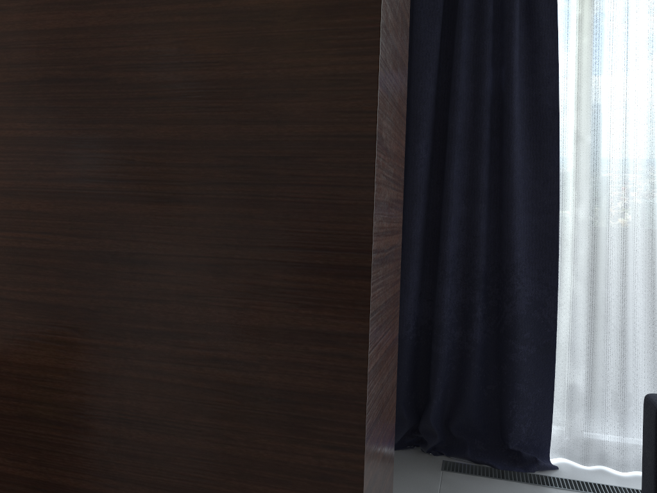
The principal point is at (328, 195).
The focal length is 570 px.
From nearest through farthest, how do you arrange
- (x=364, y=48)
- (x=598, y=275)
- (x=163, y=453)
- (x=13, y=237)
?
(x=364, y=48) < (x=163, y=453) < (x=13, y=237) < (x=598, y=275)

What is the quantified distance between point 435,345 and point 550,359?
52 centimetres

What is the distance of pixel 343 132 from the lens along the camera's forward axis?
1.22 m

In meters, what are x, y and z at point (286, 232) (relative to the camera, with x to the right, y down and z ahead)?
(-0.09, 0.08, 1.24)

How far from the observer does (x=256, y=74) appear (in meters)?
1.28

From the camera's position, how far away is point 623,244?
2596mm

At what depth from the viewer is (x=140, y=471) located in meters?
1.31

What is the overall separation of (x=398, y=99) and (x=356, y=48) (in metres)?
0.30

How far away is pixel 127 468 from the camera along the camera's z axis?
51.8 inches

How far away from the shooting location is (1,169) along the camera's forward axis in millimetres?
1447

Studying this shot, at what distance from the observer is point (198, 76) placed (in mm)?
1314

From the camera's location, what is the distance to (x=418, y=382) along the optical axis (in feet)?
9.19

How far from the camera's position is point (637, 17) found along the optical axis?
266cm

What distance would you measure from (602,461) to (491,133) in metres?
1.61

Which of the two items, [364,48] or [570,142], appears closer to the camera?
[364,48]

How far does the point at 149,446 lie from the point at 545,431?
6.62 ft

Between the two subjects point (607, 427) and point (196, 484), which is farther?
point (607, 427)

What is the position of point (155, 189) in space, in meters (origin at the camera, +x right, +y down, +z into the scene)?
(-0.41, -0.02, 1.33)

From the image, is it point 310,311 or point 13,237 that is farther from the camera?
point 13,237

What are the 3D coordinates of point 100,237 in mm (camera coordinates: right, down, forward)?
(-549, 99, 1363)

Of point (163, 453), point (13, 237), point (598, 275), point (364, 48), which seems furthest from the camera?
point (598, 275)

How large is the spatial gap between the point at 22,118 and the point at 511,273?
2.10 metres

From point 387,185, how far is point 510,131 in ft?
5.00
